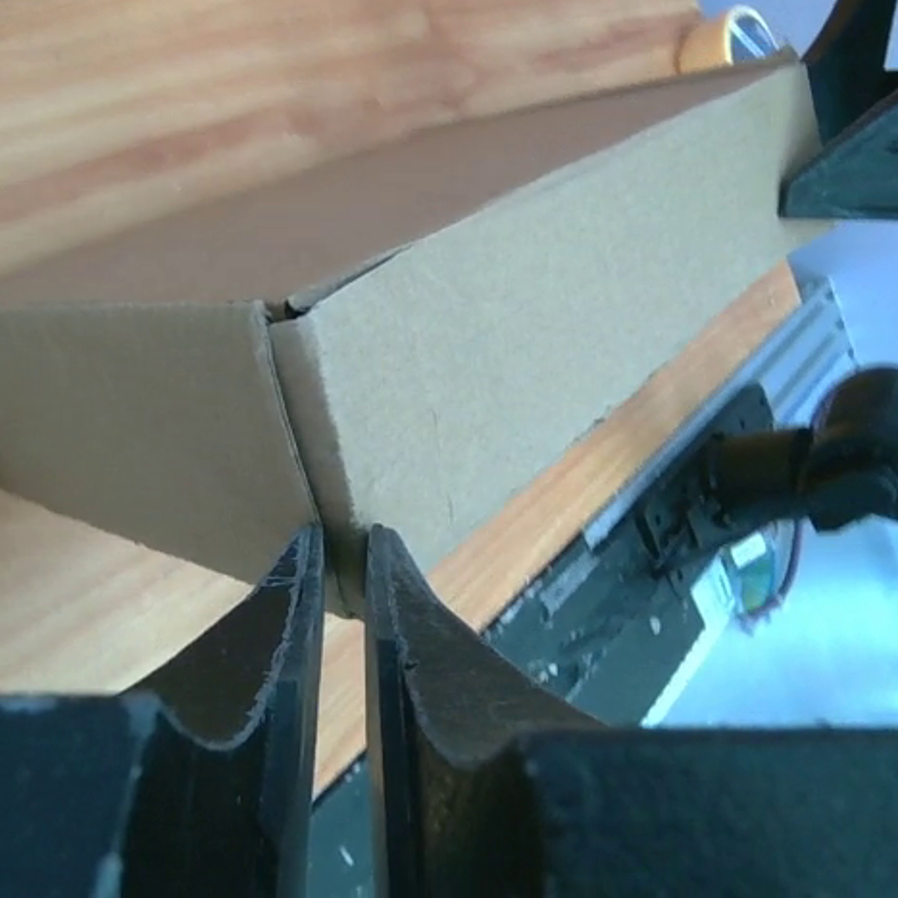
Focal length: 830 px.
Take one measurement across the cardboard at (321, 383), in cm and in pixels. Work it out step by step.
Real span ≈ 28.3 cm
Endpoints: (8, 487), (809, 223)
Span in the image = √((809 − 8)² + (487 − 223)²) = 843 px
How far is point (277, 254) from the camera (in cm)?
16.9
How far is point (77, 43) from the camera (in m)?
0.321
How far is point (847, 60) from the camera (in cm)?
33.3
